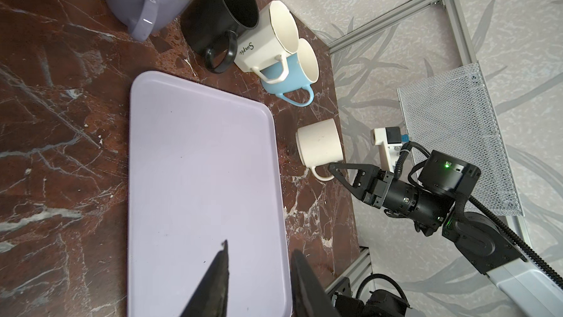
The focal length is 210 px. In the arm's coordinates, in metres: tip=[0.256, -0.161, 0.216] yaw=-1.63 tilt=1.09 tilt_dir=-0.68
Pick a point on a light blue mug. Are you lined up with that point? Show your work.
Light blue mug: pixel (289, 86)
Going straight down, the gripper lands at: (117, 237)
Error right in the picture ≈ 0.234 m
Error up in the picture ≈ 0.255 m
Picture right, in the arm's axes = (cos(yaw), sin(yaw)) = (cos(-1.63), sin(-1.63)) = (-0.059, -0.998)
Picture up, in the arm's axes = (-sin(yaw), cos(yaw)) = (0.998, -0.059)
Move = error right × picture right + error up × picture up = 0.234 × (-0.059, -0.998) + 0.255 × (0.998, -0.059) = (0.241, -0.249) m
New position = tip + move = (0.256, -0.161) + (0.241, -0.249) = (0.497, -0.410) m
Length of the move = √(0.241² + (-0.249)²) = 0.347 m
Lined up (within 0.02 m)? 0.347 ≥ 0.02, so no
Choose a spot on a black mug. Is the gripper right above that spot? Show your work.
Black mug: pixel (222, 11)
Going straight down, the gripper lands at: (117, 237)
Error right in the picture ≈ 0.044 m
Error up in the picture ≈ 0.259 m
Picture right, in the arm's axes = (cos(yaw), sin(yaw)) = (cos(-1.63), sin(-1.63)) = (-0.059, -0.998)
Picture up, in the arm's axes = (-sin(yaw), cos(yaw)) = (0.998, -0.059)
Move = error right × picture right + error up × picture up = 0.044 × (-0.059, -0.998) + 0.259 × (0.998, -0.059) = (0.256, -0.059) m
New position = tip + move = (0.256, -0.161) + (0.256, -0.059) = (0.512, -0.220) m
Length of the move = √(0.256² + (-0.059)²) = 0.263 m
Lined up (within 0.02 m)? 0.263 ≥ 0.02, so no
